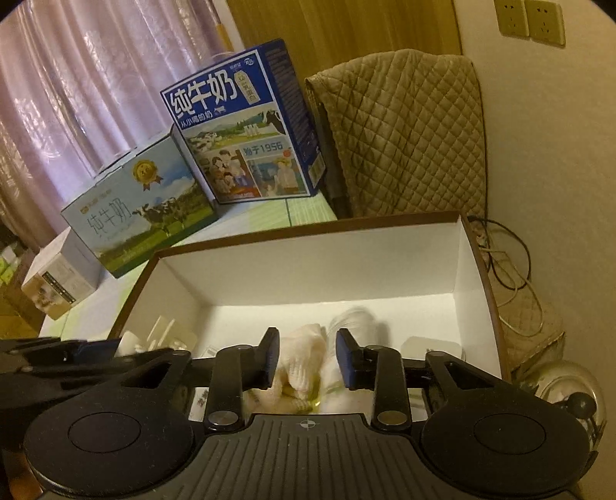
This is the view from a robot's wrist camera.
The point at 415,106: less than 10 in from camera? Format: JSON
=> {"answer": false}
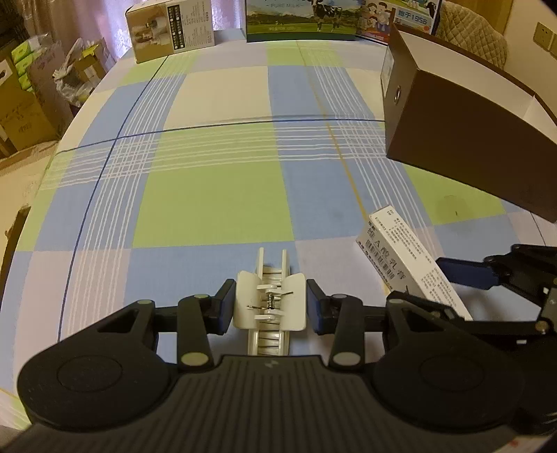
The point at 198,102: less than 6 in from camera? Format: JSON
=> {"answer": false}
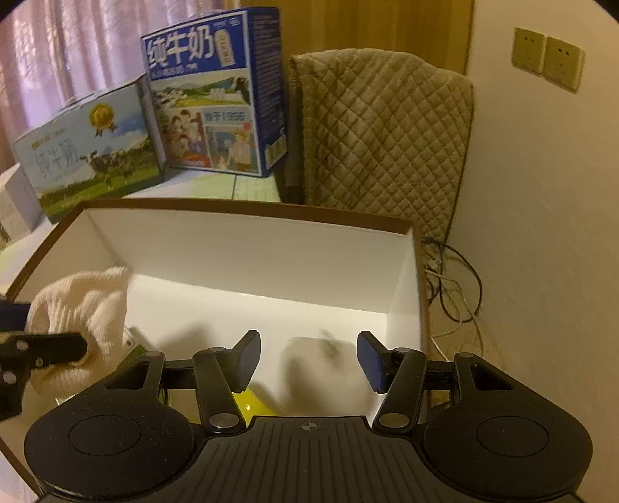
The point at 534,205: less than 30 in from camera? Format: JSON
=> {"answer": true}
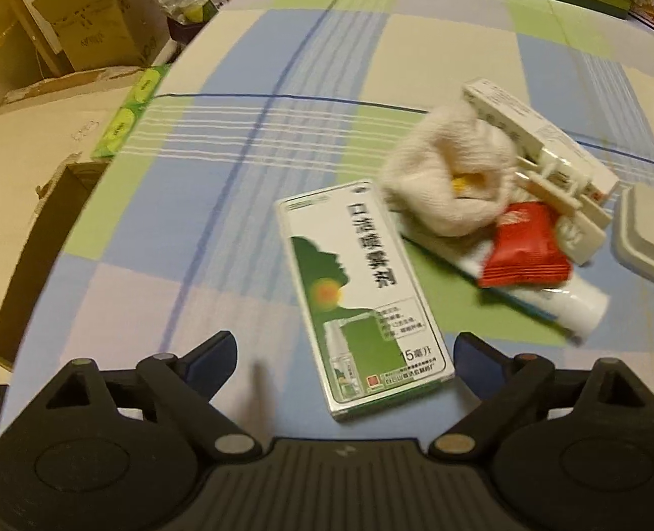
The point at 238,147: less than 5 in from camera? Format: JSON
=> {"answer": false}
